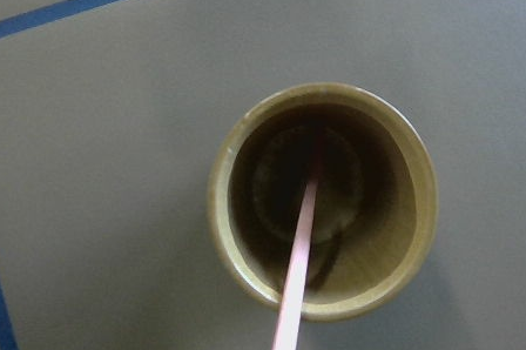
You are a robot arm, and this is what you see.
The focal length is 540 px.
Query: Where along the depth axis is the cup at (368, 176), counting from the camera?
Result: 0.293 metres.
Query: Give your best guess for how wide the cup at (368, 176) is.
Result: 0.082 metres.
